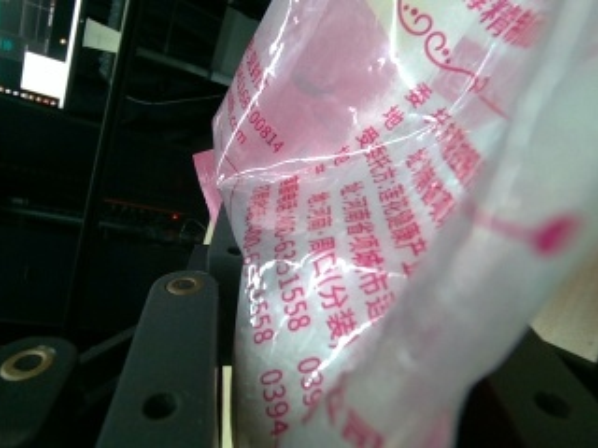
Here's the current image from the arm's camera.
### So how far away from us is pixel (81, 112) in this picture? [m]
The depth is 1.556 m.

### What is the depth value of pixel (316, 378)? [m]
It's about 0.073 m away.

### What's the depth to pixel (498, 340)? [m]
It's roughly 0.062 m from the lens.

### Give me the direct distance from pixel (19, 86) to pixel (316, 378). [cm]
Around 181.0 cm.

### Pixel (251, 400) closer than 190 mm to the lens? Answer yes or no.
yes

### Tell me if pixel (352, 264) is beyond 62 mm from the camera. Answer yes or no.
yes

